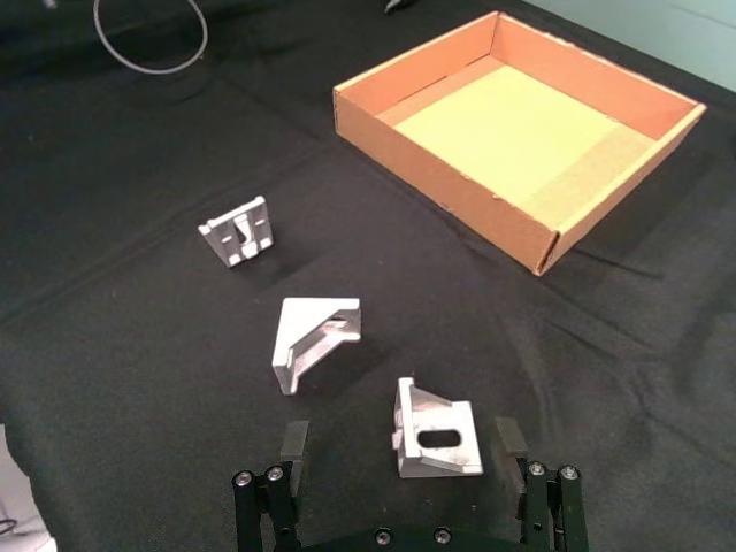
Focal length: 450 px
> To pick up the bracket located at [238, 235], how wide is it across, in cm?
3.8 centimeters.
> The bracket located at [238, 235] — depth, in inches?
11.1 inches.
